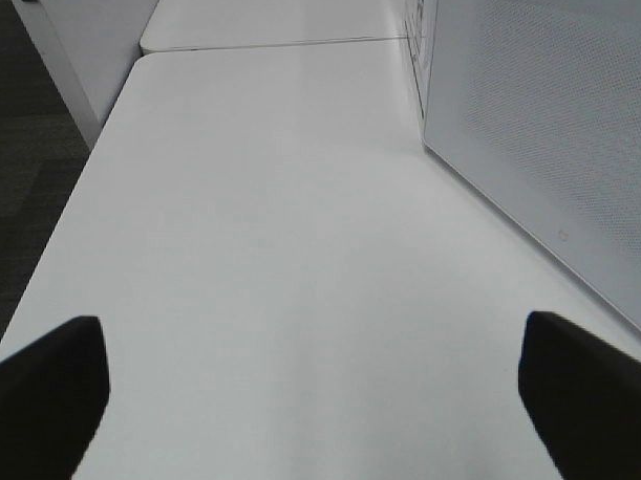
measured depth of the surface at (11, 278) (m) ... 1.403
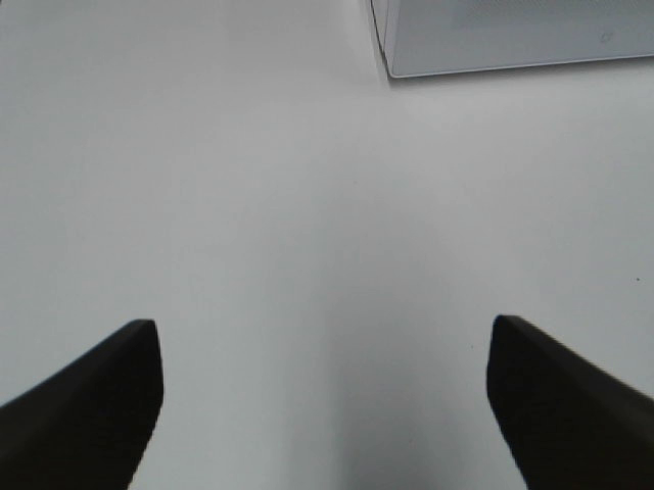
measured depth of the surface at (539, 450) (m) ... 0.099
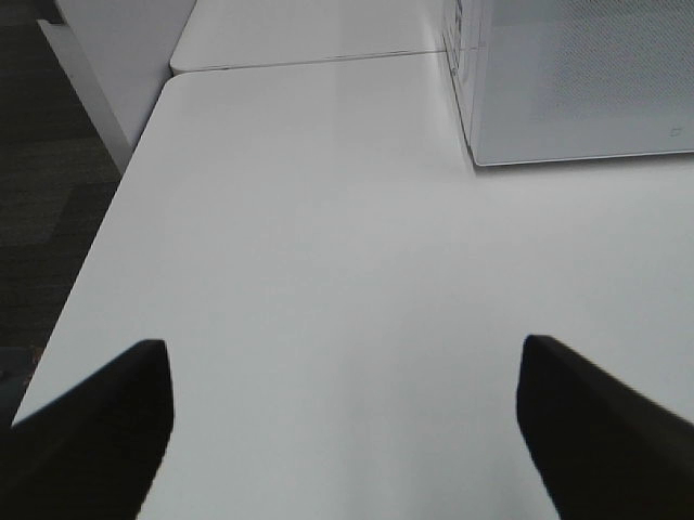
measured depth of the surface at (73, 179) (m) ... 1.612
